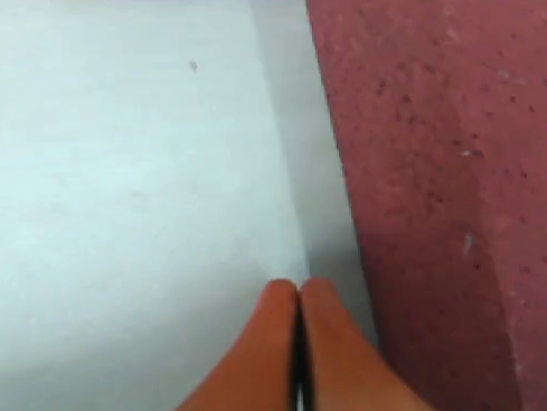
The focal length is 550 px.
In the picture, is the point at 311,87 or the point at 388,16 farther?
the point at 311,87

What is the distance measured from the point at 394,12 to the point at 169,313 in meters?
0.083

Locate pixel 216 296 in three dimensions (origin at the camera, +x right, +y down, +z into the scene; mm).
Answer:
(-14, 22, 134)

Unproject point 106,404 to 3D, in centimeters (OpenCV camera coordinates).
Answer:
(-3.6, 4.3, 12.4)

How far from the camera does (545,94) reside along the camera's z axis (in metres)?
0.112

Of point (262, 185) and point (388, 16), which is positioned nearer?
point (388, 16)

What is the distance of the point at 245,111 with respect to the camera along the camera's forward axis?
0.137 metres

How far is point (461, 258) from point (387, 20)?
0.052 metres

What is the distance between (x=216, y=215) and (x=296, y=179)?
24 mm

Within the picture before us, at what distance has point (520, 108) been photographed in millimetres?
108

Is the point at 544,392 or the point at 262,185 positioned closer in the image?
the point at 544,392

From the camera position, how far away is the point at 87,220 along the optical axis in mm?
123

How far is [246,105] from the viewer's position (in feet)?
0.451

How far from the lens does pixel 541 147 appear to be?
0.110m

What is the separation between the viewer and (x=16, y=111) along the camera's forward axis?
11.7 centimetres

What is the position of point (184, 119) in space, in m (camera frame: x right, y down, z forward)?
(-0.021, -0.021, 0.131)

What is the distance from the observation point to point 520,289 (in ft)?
0.344

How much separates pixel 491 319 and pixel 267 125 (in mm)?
69

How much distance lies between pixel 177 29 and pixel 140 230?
0.158 ft

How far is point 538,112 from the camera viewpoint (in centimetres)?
11.1
